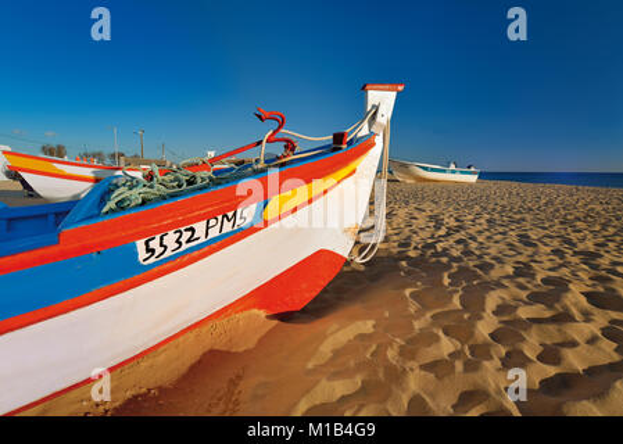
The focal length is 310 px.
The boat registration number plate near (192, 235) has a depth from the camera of 163.4 cm.
